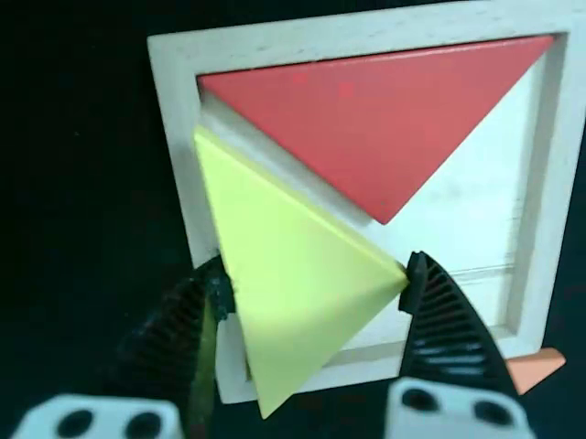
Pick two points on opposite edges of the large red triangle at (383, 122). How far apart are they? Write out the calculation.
Physical size ≈ 4.9 cm
Edge pixels: (375, 55), (395, 214)
Apparent size = √((395 − 375)² + (214 − 55)²) = 160 px
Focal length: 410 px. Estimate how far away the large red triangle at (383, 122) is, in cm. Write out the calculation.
Distance from the camera = focal length × physical size / apparent size = 410 × 4.9 / 160 = 12.6 cm
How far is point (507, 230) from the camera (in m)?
0.148
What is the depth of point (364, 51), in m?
0.117
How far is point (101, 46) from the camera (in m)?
0.110
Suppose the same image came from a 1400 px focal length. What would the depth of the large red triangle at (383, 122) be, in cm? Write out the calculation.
Distance from the camera = focal length × physical size / apparent size = 1400 × 4.9 / 160 = 42.9 cm
